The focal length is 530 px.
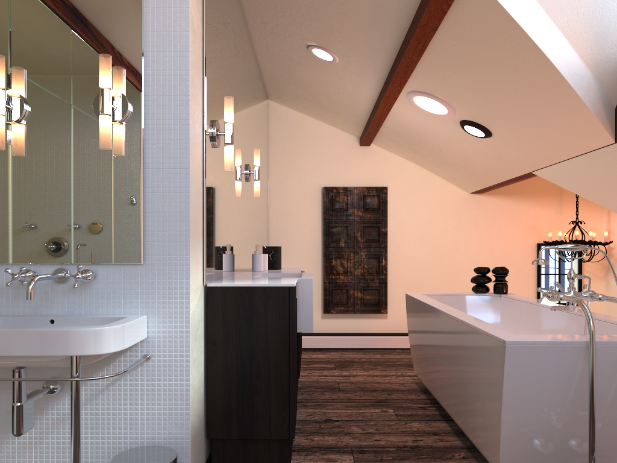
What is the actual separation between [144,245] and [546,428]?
169cm

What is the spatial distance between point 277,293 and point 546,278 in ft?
13.4

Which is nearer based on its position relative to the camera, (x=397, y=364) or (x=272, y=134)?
(x=397, y=364)

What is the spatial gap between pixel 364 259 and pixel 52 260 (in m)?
3.73

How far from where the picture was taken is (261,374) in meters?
2.22

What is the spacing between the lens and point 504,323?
12.8 ft

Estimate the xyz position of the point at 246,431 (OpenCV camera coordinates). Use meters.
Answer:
(-0.26, 0.75, 2.24)

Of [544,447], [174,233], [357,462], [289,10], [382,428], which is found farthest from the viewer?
[289,10]

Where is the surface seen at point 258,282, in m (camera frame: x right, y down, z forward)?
(-0.21, 0.13, 2.30)

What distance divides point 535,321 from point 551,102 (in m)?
1.36

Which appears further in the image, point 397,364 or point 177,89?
point 397,364

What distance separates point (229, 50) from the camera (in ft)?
9.35

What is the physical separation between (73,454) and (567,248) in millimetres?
2013

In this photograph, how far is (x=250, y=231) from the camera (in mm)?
3838

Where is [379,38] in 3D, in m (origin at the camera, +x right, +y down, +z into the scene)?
(0.40, -1.21, 3.02)

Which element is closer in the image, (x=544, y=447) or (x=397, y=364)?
(x=544, y=447)

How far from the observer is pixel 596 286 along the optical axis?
5.42 meters

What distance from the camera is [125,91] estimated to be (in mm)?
1956

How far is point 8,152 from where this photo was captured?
1.95 metres

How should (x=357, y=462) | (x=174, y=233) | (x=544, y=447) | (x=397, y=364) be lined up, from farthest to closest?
(x=397, y=364)
(x=357, y=462)
(x=544, y=447)
(x=174, y=233)

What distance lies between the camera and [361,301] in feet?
17.6

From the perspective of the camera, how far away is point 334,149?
17.8 ft

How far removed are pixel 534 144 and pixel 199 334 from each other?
249cm
